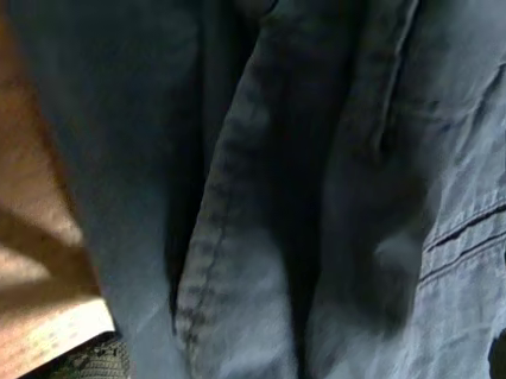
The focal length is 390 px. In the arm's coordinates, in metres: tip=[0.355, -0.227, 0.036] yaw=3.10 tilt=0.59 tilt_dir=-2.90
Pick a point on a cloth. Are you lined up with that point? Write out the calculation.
Cloth: at (403, 178)
Spot straight below the gripper: (262, 306)
Gap right in the picture: about 0.040 m
Gap up in the picture: about 0.038 m
Picture right, in the arm's axes = (cos(yaw), sin(yaw)) = (cos(3.10), sin(3.10)) = (-0.999, 0.042)
Picture up, in the arm's axes = (-sin(yaw), cos(yaw)) = (-0.042, -0.999)
Move = gap right * picture right + gap up * picture up = 0.040 * (-0.999, 0.042) + 0.038 * (-0.042, -0.999) = (-0.042, -0.036) m
Target = tip + move = (0.355, -0.227) + (-0.042, -0.036) = (0.313, -0.263) m
Length of the move = sqrt((-0.042)^2 + (-0.036)^2) = 0.055 m
Lined up (within 0.02 m)? 0.055 >= 0.02, so no
